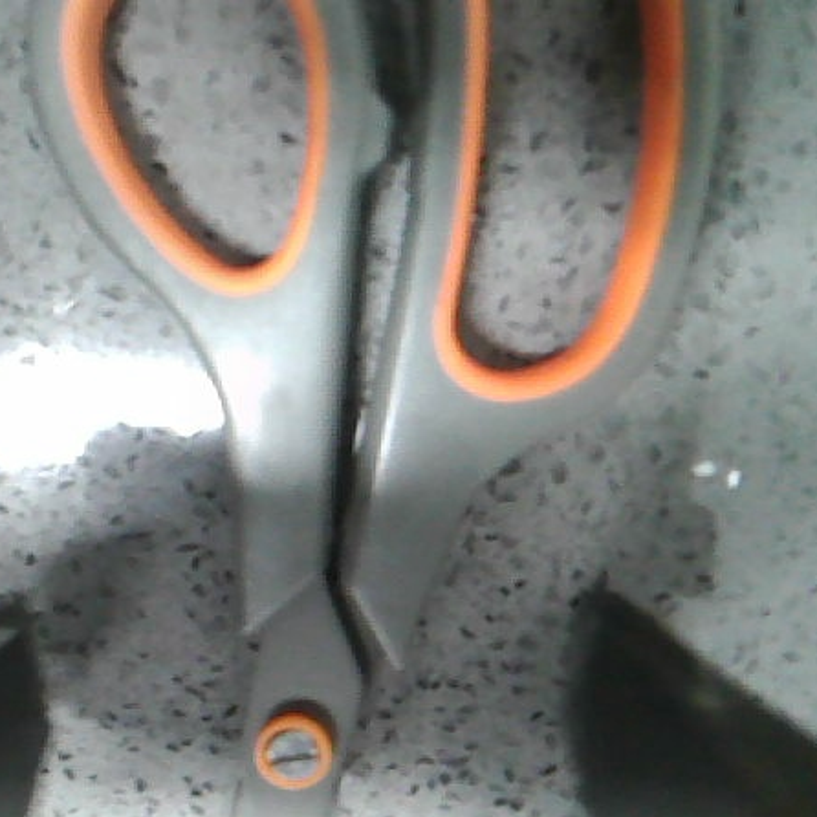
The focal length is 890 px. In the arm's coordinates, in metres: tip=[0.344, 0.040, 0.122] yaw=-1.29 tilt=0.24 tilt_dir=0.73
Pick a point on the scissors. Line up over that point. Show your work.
Scissors: at (352, 499)
Going straight down, the gripper lands at: (317, 648)
Gap right in the picture ≈ 0.006 m
Gap up in the picture ≈ 0.020 m
Picture right, in the arm's axes = (cos(yaw), sin(yaw)) = (cos(-1.29), sin(-1.29)) = (0.277, -0.961)
Picture up, in the arm's axes = (-sin(yaw), cos(yaw)) = (0.961, 0.277)
Move = gap right × picture right + gap up × picture up = 0.006 × (0.277, -0.961) + 0.020 × (0.961, 0.277) = (0.021, 0.000) m
New position = tip + move = (0.344, 0.040) + (0.021, 0.000) = (0.365, 0.040) m
Length of the move = √(0.021² + 0.000²) = 0.021 m
Lined up before the move (within 0.02 m)? 0.021 ≥ 0.02, so no
